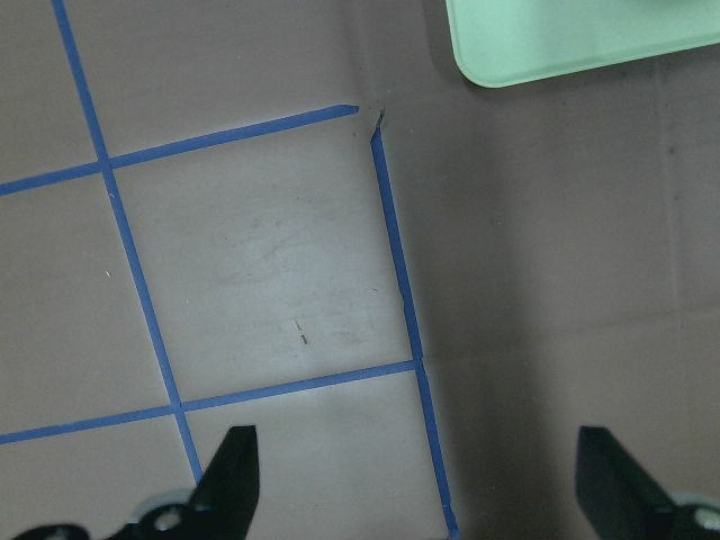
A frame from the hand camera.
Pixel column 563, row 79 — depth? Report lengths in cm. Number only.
43.7

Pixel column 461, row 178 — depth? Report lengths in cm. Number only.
45.7

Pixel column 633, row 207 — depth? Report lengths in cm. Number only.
45.9

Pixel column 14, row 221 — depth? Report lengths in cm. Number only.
47.5

